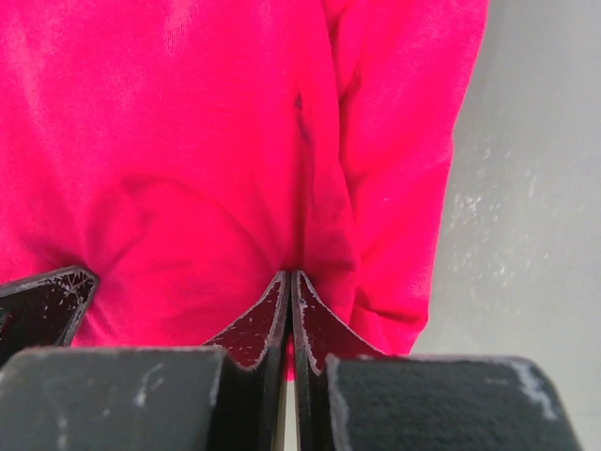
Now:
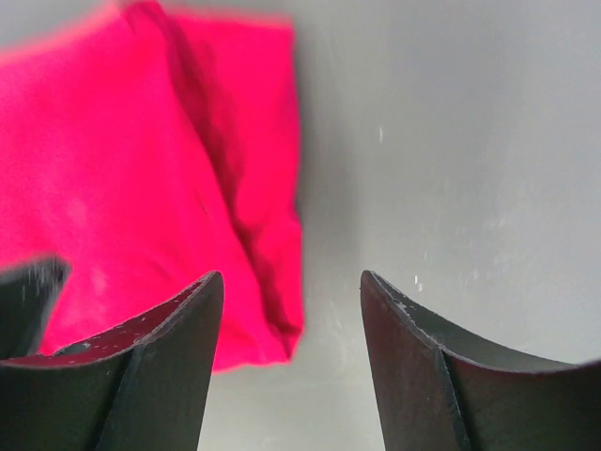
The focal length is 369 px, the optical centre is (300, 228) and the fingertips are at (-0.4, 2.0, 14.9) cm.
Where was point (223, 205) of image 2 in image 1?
[336, 108]
